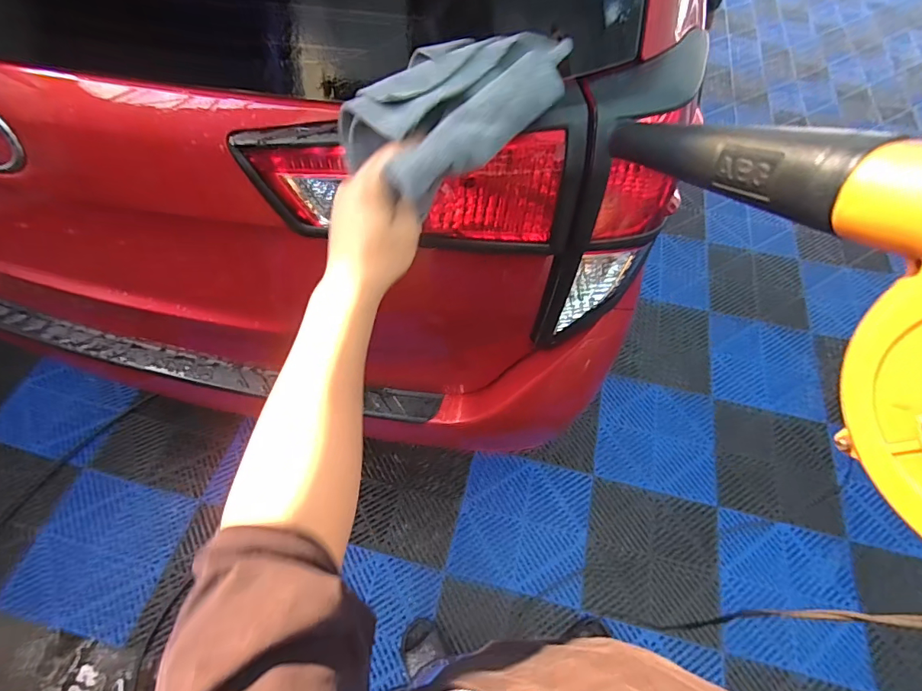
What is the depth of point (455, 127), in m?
0.363
